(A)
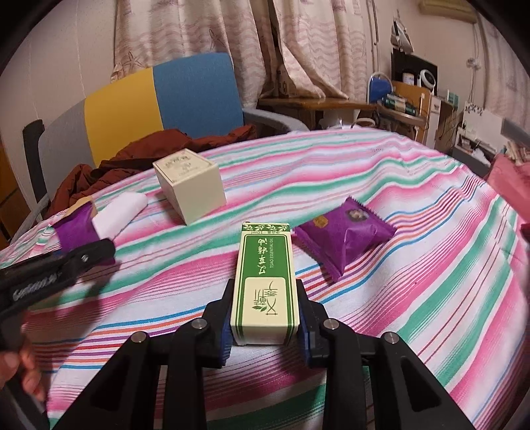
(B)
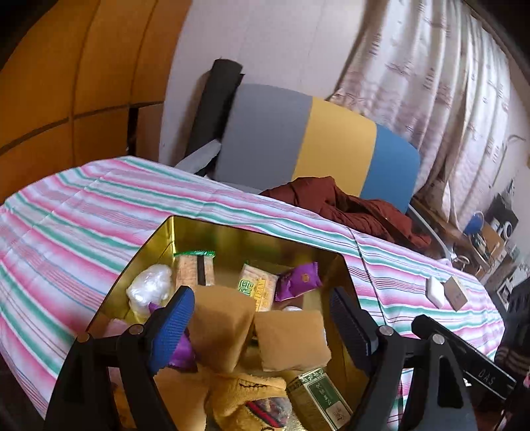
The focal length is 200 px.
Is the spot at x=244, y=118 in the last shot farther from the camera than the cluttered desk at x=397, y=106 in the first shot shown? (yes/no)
no
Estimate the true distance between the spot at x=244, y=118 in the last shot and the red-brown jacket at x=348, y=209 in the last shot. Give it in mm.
643 millimeters
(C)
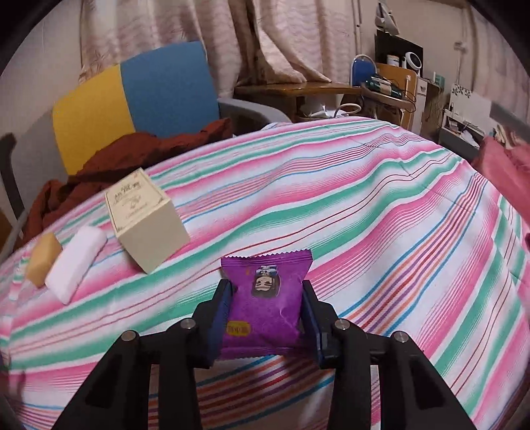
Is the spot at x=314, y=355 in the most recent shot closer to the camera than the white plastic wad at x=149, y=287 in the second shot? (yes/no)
yes
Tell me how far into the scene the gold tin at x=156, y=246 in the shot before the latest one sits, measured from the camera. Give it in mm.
255 millimeters
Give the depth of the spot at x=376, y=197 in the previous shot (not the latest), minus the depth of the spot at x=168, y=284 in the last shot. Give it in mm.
834 millimeters
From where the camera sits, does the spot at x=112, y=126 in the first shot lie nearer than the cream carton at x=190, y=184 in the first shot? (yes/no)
no
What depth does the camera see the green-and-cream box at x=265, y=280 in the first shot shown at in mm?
99 millimeters
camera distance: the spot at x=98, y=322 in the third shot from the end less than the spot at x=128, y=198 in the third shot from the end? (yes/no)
yes
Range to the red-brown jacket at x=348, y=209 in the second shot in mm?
653 millimeters
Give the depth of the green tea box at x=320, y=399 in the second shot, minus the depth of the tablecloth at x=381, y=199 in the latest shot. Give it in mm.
-42 millimeters
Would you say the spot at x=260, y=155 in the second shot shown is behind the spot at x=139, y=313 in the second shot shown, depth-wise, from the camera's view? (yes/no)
yes
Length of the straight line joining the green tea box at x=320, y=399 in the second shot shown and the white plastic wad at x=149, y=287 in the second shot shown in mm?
210 millimeters
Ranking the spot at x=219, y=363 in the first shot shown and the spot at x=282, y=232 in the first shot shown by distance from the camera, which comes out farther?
the spot at x=282, y=232 in the first shot shown
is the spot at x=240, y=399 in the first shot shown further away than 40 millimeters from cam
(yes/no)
yes
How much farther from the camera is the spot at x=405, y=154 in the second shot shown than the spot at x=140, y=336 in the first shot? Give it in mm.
834 millimeters
